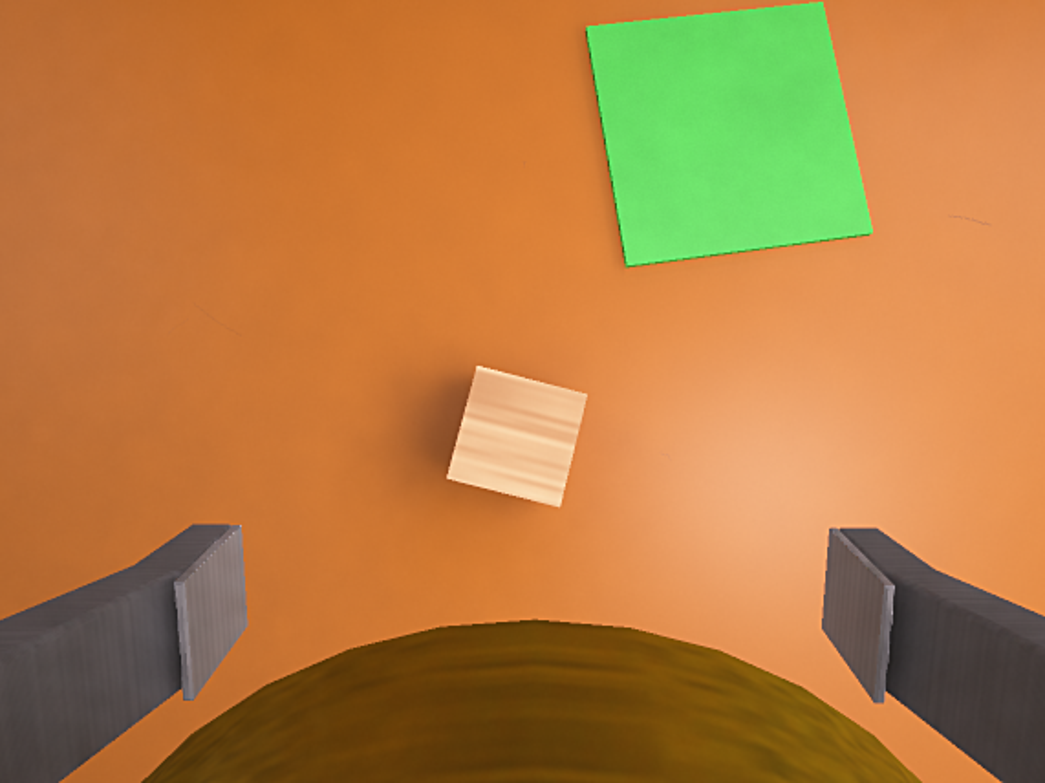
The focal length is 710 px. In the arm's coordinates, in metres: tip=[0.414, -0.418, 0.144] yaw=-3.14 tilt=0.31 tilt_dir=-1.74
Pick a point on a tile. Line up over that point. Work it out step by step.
Tile: pixel (725, 134)
Going straight down, the gripper lands at: (514, 507)
Error right in the picture ≈ 0.088 m
Error up in the picture ≈ 0.156 m
Picture right, in the arm's axes = (cos(yaw), sin(yaw)) = (cos(-3.14), sin(-3.14)) = (-1.000, -0.002)
Picture up, in the arm's axes = (-sin(yaw), cos(yaw)) = (0.002, -1.000)
Move = error right × picture right + error up × picture up = 0.088 × (-1.000, -0.002) + 0.156 × (0.002, -1.000) = (-0.088, -0.156) m
New position = tip + move = (0.414, -0.418) + (-0.088, -0.156) = (0.326, -0.574) m
Distance to move = √((-0.088)² + (-0.156)²) = 0.179 m
Already lined up (within 0.02 m)? 0.179 ≥ 0.02, so no
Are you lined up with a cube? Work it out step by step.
Cube: pixel (517, 436)
Going straight down, the gripper lands at: (514, 507)
Error right in the picture ≈ -0.001 m
Error up in the picture ≈ 0.027 m
Picture right, in the arm's axes = (cos(yaw), sin(yaw)) = (cos(-3.14), sin(-3.14)) = (-1.000, -0.002)
Picture up, in the arm's axes = (-sin(yaw), cos(yaw)) = (0.002, -1.000)
Move = error right × picture right + error up × picture up = -0.001 × (-1.000, -0.002) + 0.027 × (0.002, -1.000) = (0.001, -0.027) m
New position = tip + move = (0.414, -0.418) + (0.001, -0.027) = (0.415, -0.445) m
Distance to move = √(0.001² + (-0.027)²) = 0.027 m
Lined up (within 0.02 m)? 0.027 ≥ 0.02, so no
